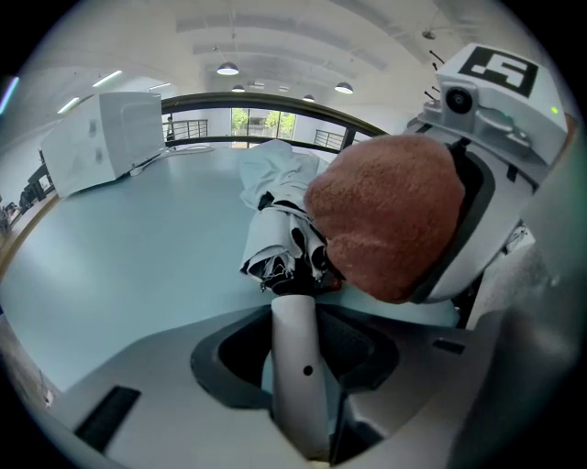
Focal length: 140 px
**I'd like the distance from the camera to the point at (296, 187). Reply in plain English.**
The camera is separated from the point at (296, 187) by 12.9 centimetres.

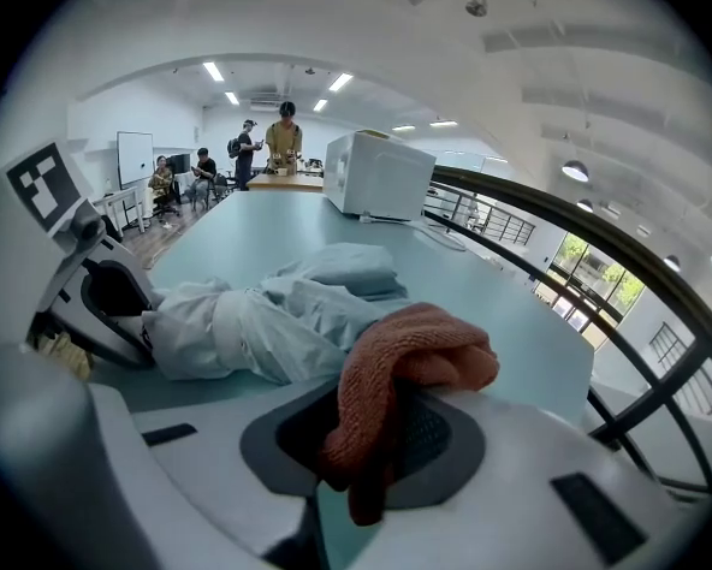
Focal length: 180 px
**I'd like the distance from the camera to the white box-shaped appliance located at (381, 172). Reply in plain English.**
The camera is separated from the white box-shaped appliance located at (381, 172) by 49.8 centimetres.

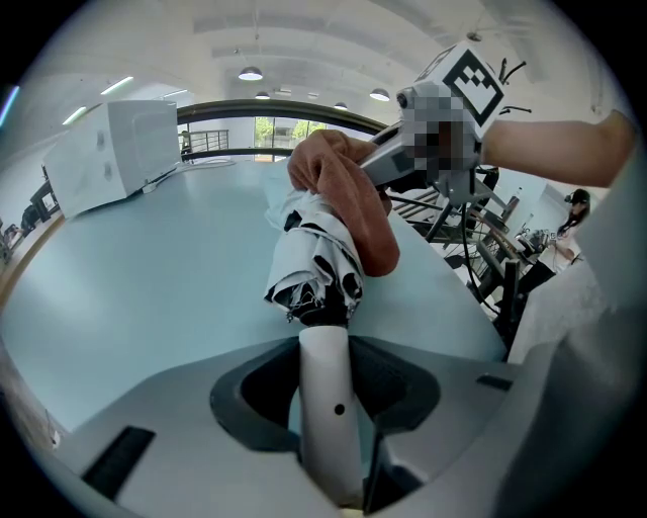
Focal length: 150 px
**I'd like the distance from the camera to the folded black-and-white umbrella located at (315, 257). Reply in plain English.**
The camera is separated from the folded black-and-white umbrella located at (315, 257) by 9.5 centimetres.

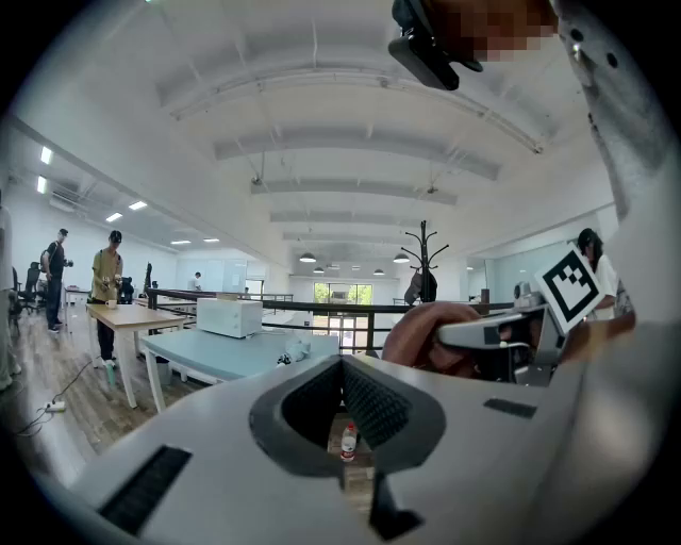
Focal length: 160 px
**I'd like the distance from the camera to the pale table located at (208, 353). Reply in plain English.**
The camera is separated from the pale table located at (208, 353) by 65.7 centimetres.

